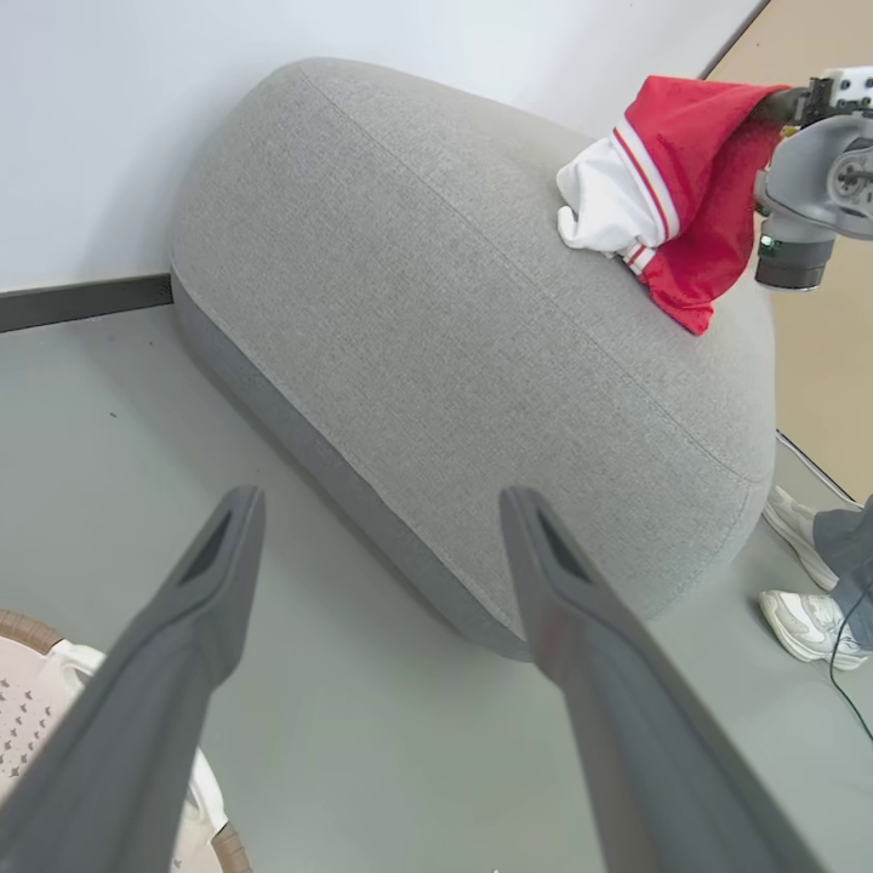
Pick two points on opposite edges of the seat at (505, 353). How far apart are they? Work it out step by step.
True span ≈ 51.8 cm
Edge pixels: (251, 90), (716, 571)
Apparent span = √((716 - 251)² + (571 - 90)²) = 669 px
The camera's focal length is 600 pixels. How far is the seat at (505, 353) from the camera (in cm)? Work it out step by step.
Depth = focal length × true span / apparent span = 600 × 51.8 / 669 = 46.5 cm
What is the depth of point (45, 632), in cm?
26.7
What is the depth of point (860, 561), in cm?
104.7
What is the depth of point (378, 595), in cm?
58.0
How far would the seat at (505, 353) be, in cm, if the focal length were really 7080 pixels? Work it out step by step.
Depth = focal length × true span / apparent span = 7080 × 51.8 / 669 = 548.2 cm
